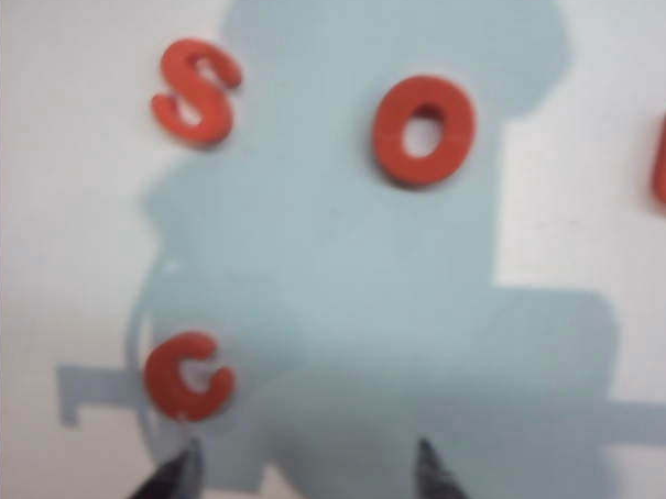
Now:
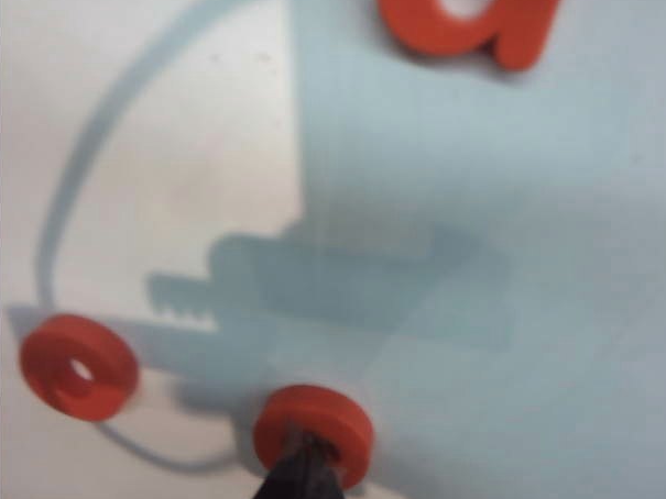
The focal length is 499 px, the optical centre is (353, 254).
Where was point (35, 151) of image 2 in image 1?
[398, 289]
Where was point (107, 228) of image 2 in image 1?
[440, 338]
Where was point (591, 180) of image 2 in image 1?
out of view
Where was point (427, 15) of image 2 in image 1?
out of view
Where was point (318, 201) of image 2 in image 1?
[599, 303]
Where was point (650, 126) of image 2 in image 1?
out of view
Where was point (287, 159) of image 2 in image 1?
[579, 277]
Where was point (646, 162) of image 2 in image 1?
out of view
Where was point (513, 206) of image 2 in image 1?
out of view
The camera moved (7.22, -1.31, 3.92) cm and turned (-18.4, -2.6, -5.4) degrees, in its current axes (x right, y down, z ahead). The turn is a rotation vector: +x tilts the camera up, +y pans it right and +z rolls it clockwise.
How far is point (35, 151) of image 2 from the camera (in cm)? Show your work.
Same point in image 1: (398, 289)
Lens distortion: small
With the camera's turn undone = (398, 289) rotated by (18.4, 2.6, 5.4) degrees = (427, 131)
Disparity in x = 427 - 35 = 392 px
Pixels from centre = 427 - 353 = 74 px
Depth = (focal length * move right - pixels from centre * move ahead) / disparity = (499 * 7.22 - 74 * 3.92) / 392 = (3602.78 - 290.08) / 392 = 3312.7 / 392 = 8.5 cm
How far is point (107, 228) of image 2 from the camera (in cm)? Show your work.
Same point in image 1: (440, 338)
Lens distortion: small
With the camera's turn undone = (440, 338) rotated by (18.4, 2.6, 5.4) degrees = (462, 186)
Disparity in x = 462 - 107 = 355 px
Pixels from centre = 462 - 353 = 109 px
Depth = (focal length * move right - pixels from centre * move ahead) / disparity = (499 * 7.22 - 109 * 3.92) / 355 = (3602.78 - 427.28) / 355 = 3175.5 / 355 = 8.9 cm
